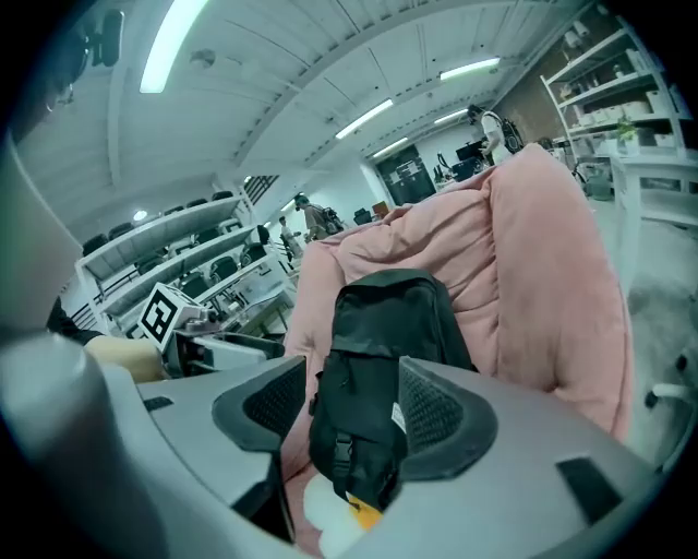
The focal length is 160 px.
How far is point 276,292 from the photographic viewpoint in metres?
2.180

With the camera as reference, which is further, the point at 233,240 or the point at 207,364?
the point at 233,240

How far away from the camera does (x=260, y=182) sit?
4502 mm

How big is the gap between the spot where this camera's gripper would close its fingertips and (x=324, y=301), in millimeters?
350

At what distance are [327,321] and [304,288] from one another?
0.411 feet

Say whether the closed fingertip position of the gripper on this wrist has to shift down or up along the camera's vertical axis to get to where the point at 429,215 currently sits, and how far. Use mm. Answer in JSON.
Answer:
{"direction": "up", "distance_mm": 172}

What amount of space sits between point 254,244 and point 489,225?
2254mm

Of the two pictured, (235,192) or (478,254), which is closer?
(478,254)

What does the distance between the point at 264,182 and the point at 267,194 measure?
401 millimetres

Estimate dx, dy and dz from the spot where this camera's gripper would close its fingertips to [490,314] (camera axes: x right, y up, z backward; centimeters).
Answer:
(24.2, -0.8, -11.7)

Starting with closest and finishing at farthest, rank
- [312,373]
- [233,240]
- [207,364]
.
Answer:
[207,364] → [312,373] → [233,240]

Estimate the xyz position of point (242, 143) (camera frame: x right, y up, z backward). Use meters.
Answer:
(-1.780, 2.237, -1.973)

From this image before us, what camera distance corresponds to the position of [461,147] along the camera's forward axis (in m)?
4.186

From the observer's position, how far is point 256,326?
109.3cm

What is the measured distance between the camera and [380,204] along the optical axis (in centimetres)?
469.1

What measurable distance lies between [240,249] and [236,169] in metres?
1.515

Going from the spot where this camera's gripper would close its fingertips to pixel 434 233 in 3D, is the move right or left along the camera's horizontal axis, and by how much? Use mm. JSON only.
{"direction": "right", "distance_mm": 161}

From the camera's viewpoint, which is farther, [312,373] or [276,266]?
[276,266]

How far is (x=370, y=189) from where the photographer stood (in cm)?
447.3

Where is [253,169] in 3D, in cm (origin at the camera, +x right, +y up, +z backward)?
(-188.1, 212.0, -259.0)

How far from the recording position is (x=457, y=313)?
270 millimetres

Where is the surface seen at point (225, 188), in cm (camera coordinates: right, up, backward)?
(-198.1, 143.2, -204.4)

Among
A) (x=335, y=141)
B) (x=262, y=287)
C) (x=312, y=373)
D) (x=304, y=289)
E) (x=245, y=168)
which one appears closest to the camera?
(x=312, y=373)

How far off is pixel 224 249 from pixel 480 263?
249.6 cm

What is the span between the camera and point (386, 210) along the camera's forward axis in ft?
15.696

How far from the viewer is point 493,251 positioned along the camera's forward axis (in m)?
0.222

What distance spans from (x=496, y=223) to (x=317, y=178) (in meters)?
5.623
